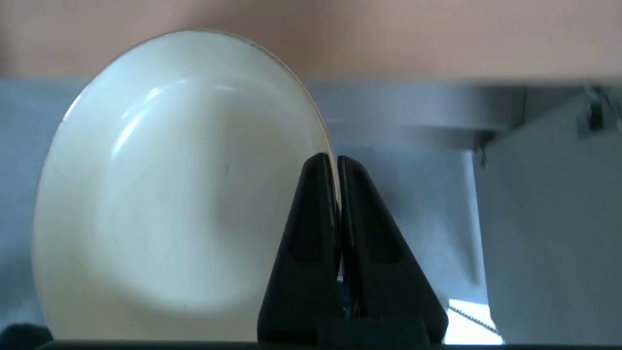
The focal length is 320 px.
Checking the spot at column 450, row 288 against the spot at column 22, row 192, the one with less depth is the spot at column 22, row 192.
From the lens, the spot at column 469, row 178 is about 0.863 m away.
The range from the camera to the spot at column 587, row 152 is 0.256 m.
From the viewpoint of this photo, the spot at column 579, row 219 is 0.278 m away.
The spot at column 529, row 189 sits 0.377 m from the camera.
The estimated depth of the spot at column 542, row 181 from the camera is 0.340 m.
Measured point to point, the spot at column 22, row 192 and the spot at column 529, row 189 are 0.815 m apart.
